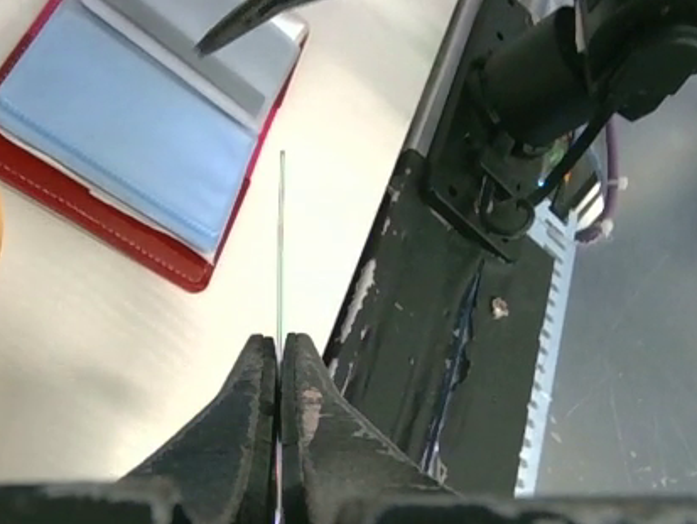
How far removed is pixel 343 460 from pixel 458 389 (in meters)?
0.271

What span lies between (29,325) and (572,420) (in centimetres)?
28.2

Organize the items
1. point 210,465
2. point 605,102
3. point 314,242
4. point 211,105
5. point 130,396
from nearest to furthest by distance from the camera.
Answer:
point 210,465
point 130,396
point 211,105
point 314,242
point 605,102

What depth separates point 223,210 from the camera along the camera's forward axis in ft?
0.937

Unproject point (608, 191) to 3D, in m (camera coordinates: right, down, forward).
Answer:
(0.167, -0.045, 0.487)

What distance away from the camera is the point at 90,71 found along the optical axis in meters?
0.265

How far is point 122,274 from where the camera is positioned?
0.260 m

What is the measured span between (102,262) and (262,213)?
7.8 cm

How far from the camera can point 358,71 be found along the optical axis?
382 millimetres

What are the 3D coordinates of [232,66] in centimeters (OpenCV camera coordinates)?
(-5.1, -8.4, 31.1)

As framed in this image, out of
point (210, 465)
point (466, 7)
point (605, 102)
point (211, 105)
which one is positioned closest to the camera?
point (210, 465)

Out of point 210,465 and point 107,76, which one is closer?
point 210,465

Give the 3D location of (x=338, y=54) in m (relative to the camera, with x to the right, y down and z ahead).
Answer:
(-0.006, -0.106, 0.376)

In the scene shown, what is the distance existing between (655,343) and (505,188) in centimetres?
15.6

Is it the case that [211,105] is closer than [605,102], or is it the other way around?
[211,105]

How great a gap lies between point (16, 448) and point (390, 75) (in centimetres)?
27.1

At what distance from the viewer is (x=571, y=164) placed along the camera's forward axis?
43.4 centimetres

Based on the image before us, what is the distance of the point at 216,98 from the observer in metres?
0.302

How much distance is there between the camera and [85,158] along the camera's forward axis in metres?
0.252

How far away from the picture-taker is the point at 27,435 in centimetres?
22.2

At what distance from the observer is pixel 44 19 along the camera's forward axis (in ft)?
0.882
